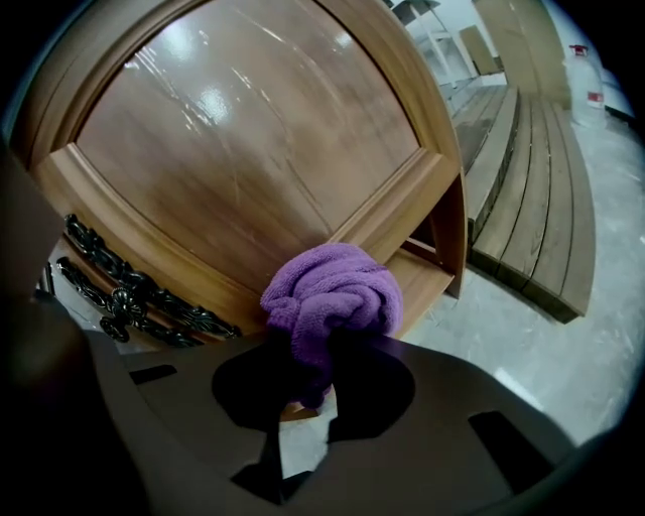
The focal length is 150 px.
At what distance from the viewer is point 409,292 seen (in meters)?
0.319

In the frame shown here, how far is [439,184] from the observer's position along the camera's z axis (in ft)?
0.356

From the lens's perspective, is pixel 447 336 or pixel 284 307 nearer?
pixel 284 307

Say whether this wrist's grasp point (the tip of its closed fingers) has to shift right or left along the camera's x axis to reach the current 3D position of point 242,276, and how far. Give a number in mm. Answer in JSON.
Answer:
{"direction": "left", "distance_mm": 42}

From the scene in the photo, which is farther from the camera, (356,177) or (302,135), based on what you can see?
(356,177)

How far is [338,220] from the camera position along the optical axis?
0.098 metres

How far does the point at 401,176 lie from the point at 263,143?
9.5 cm

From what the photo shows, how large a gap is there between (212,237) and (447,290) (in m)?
0.516

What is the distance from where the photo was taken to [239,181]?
70 mm

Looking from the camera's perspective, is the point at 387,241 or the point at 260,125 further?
the point at 387,241

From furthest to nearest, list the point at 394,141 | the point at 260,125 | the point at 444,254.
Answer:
the point at 444,254, the point at 394,141, the point at 260,125

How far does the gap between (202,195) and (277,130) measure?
52mm

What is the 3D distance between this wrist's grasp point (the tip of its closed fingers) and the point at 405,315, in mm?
293

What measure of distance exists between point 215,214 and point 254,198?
0.076ft

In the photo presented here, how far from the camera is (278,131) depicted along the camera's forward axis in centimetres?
6.5

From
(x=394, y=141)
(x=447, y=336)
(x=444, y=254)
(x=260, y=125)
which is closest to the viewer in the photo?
(x=260, y=125)

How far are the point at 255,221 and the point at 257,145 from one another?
4.0 centimetres

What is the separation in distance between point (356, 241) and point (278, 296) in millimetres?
63

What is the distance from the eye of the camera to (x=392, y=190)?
0.324ft

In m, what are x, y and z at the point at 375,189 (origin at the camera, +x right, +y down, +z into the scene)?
(0.039, -0.044, 0.098)

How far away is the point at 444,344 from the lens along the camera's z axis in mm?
295

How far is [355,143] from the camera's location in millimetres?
81

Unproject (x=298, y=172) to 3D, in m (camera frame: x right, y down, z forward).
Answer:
(-0.011, -0.044, 0.078)

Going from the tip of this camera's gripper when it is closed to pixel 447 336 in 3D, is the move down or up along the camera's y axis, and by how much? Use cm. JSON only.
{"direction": "down", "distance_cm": 17.0}

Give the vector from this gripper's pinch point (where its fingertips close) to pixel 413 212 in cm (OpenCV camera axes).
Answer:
(8.3, -8.5, 0.2)

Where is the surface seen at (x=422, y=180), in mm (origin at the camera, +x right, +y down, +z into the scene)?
(82, -56, 100)

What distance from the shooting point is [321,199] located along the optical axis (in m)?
0.089
